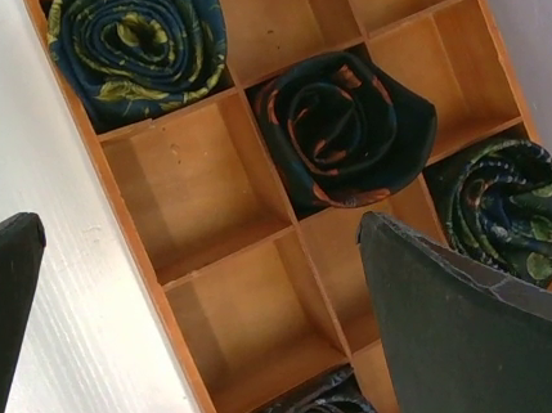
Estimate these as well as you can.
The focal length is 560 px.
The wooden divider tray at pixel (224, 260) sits 0.160 m from the gripper's fingertips.
